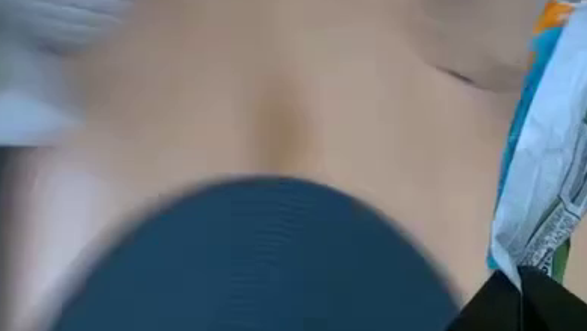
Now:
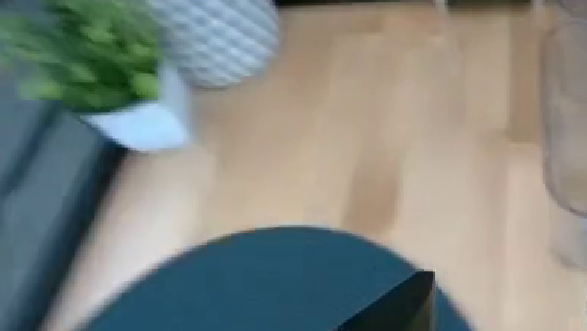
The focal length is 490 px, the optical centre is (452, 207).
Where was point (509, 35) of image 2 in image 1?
out of view
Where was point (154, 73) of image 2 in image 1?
out of view
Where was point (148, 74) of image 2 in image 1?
out of view
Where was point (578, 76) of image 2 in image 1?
out of view
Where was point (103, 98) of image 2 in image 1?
out of view
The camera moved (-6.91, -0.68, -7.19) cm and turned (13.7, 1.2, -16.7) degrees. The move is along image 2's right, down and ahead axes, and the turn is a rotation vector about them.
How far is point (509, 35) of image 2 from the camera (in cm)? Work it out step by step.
In image 1: out of view, so can't triangulate
Depth ≈ 51.6 cm
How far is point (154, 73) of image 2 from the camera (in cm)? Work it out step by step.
In image 1: out of view, so can't triangulate
Depth ≈ 41.9 cm
